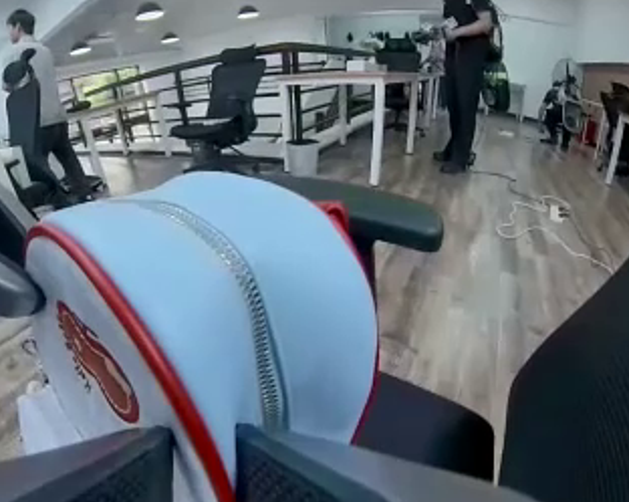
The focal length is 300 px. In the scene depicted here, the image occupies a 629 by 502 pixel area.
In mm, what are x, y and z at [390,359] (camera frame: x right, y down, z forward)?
(257, 344, 1000)

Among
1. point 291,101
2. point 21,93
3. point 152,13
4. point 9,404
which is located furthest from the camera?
point 152,13

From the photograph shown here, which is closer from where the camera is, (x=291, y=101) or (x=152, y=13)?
(x=291, y=101)

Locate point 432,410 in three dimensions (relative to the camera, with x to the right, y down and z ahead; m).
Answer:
(0.290, 0.352, 0.678)

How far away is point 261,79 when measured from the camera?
7.608ft

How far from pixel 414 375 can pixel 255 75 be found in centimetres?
237.0

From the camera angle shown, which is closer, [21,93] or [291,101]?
[21,93]

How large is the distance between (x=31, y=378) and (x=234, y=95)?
2360 millimetres

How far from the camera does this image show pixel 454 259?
153.4cm

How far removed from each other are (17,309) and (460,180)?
2.858 metres

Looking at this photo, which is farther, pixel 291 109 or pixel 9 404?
pixel 291 109

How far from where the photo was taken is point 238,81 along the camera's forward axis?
2.350 m

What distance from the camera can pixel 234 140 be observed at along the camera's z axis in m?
2.275

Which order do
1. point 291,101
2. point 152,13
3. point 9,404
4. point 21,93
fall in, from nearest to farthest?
point 9,404
point 21,93
point 291,101
point 152,13

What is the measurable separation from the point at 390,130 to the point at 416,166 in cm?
159.6

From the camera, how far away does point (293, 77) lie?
7.117ft

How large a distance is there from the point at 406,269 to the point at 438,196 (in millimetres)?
1009

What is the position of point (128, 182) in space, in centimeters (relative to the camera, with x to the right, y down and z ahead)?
(-177.9, -72.6, 259.0)

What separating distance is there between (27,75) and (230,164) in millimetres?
1673

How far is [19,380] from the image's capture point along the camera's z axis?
69.5 centimetres

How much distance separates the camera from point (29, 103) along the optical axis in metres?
1.096

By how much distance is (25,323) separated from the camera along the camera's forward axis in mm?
920

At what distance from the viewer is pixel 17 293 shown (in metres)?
0.113
